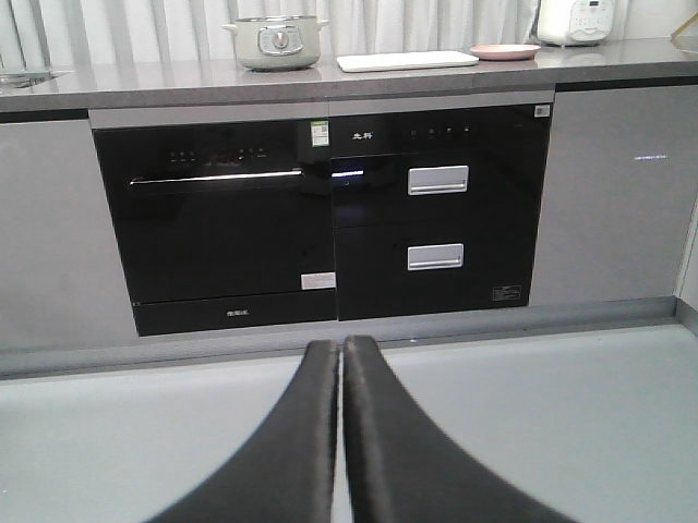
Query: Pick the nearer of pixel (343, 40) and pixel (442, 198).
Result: pixel (442, 198)
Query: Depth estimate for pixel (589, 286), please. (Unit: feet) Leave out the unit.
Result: 5.5
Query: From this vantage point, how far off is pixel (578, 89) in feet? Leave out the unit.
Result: 4.6
